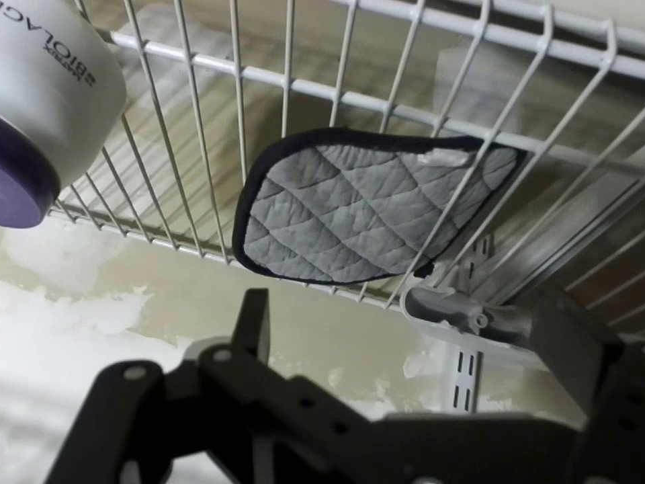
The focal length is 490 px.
* **camera depth of pixel [42, 80]:** 20.8 cm
* **range to pixel [255, 142]:** 29.3 cm
* **estimated 3D distance, the potholder at [348, 209] to pixel [573, 253]:** 14.4 cm
